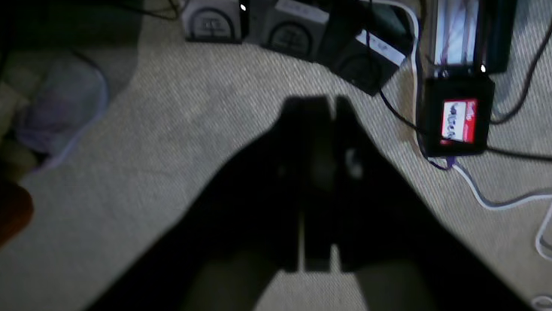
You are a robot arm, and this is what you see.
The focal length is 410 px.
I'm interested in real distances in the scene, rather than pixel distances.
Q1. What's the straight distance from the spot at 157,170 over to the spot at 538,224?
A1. 888 mm

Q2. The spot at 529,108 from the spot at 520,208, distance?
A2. 252 mm

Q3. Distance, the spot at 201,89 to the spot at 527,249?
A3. 854 mm

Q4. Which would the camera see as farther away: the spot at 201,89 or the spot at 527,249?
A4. the spot at 527,249

